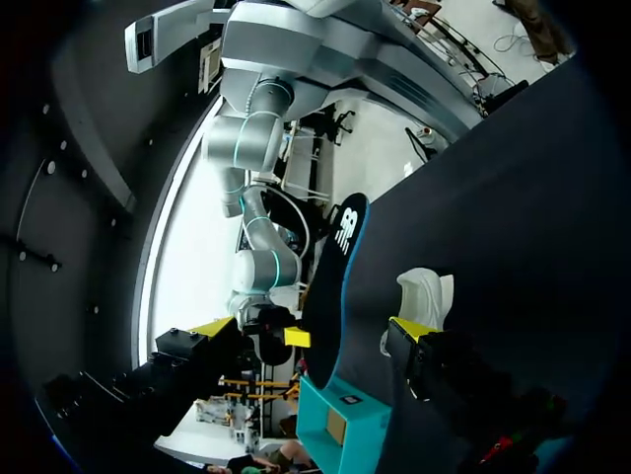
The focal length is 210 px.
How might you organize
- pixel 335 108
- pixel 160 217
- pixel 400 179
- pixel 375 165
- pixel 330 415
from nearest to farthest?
pixel 330 415 < pixel 400 179 < pixel 375 165 < pixel 160 217 < pixel 335 108

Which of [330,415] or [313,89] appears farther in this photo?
[330,415]

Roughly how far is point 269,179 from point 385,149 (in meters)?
2.028

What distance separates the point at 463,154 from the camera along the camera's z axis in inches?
14.31

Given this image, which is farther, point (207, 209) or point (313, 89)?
point (207, 209)

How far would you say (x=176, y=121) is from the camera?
9.368 feet

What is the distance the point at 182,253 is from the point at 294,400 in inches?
108.09

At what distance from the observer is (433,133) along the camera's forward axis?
906 mm

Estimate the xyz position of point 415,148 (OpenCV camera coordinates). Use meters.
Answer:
(0.606, -0.556, 1.048)

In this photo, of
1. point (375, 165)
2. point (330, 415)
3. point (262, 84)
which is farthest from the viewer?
point (375, 165)

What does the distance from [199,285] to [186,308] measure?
421 mm

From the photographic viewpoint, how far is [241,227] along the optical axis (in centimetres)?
319.8

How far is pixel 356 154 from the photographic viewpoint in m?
2.589

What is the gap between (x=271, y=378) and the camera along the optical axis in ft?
9.052

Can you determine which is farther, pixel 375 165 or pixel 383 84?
pixel 375 165

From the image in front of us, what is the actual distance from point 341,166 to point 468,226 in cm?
287.3

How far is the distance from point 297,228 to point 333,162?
61.33 inches

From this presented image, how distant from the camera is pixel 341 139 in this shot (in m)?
3.147

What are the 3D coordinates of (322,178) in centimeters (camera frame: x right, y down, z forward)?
(16.4, -116.0, 367.8)

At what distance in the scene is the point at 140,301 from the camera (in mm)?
1972

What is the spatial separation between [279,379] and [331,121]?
4.384 m

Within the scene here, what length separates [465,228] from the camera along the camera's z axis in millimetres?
354

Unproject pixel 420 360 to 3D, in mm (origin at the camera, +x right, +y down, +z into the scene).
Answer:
(43, 48, 66)
